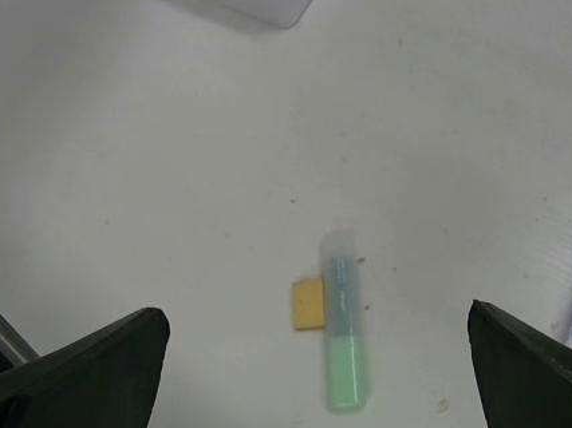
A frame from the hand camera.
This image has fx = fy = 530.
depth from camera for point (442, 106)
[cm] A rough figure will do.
37
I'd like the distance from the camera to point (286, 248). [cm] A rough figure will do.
38
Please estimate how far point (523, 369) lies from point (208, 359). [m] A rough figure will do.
0.30
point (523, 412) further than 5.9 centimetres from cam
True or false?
true
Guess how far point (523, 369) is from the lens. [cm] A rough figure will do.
10
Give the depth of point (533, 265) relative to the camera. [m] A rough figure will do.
0.32
